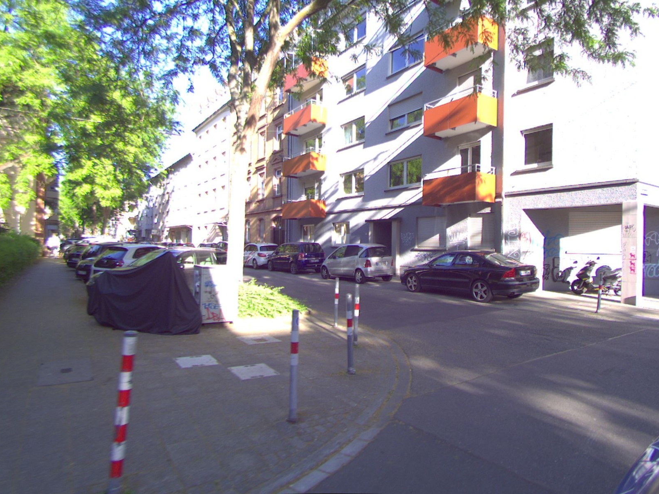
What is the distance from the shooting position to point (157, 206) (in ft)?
222

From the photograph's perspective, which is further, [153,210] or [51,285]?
[153,210]

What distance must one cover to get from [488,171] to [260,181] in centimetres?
2203

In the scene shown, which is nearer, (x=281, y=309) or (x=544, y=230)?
(x=281, y=309)

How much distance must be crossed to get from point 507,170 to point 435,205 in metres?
3.61

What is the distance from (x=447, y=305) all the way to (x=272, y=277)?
10277 mm

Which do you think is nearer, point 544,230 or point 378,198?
point 544,230

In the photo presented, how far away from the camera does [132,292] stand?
6.97m

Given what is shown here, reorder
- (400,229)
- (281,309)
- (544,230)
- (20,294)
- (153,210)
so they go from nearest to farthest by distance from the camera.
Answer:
(281,309), (20,294), (544,230), (400,229), (153,210)

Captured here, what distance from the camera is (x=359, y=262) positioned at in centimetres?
1665

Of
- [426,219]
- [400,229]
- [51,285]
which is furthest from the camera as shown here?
[400,229]

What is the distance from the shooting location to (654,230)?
44.1 ft

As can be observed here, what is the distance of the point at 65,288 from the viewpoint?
12.3 meters

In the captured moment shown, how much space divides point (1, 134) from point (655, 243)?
50.0m

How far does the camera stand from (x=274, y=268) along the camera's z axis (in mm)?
23544

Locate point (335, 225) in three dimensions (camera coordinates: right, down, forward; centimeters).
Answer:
(40, -124, 2438)

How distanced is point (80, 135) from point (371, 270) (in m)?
10.7

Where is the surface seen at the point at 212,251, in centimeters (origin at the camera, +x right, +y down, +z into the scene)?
(-363, 13, 1278)

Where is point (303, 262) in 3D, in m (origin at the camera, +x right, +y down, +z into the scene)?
(-1.30, 0.76, 20.83)

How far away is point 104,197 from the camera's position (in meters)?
32.2

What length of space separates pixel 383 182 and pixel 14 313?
1589 centimetres

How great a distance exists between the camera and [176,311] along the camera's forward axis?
6.93 m

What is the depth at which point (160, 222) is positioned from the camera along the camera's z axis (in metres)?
66.6
